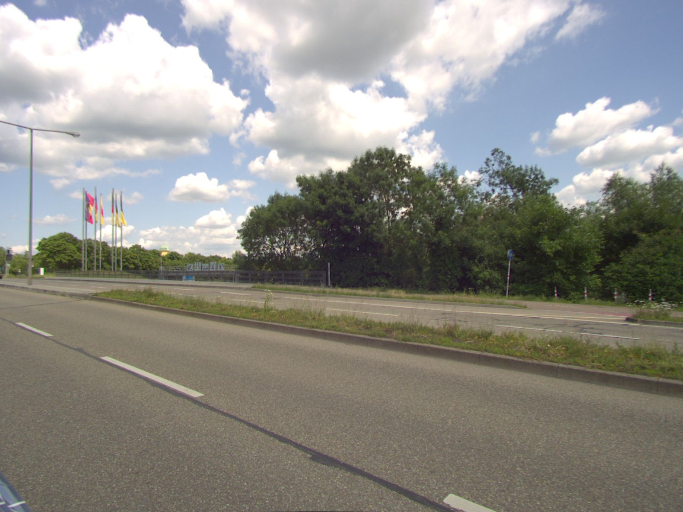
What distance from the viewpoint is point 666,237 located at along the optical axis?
84.7 feet

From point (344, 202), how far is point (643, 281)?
17.8 meters

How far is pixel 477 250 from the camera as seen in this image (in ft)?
87.3

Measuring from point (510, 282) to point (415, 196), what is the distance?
8.04 m

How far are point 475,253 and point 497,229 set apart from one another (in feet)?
17.1

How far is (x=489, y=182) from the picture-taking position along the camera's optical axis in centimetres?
4158

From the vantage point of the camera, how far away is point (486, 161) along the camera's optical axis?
42475 millimetres

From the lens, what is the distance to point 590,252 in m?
25.3

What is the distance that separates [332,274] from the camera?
1344 inches

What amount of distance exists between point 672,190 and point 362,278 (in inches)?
840

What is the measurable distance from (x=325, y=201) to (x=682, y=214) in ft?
81.4

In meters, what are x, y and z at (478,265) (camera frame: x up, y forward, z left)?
(-0.60, 27.17, -8.55)

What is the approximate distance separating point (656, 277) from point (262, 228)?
2499 cm

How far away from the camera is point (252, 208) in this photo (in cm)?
3744

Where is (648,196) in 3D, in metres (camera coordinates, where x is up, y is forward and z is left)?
(3.86, 29.19, -20.25)

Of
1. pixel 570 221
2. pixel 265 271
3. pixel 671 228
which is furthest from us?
pixel 265 271

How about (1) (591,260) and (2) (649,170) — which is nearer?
(1) (591,260)

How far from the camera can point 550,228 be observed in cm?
2593

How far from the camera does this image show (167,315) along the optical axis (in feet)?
38.1

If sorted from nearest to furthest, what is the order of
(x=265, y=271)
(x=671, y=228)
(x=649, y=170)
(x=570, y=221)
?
1. (x=570, y=221)
2. (x=671, y=228)
3. (x=649, y=170)
4. (x=265, y=271)

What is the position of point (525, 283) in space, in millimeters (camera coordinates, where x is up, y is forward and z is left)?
(-1657, 26737, -11248)

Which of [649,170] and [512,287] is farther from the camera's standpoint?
[649,170]

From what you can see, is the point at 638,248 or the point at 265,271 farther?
the point at 265,271
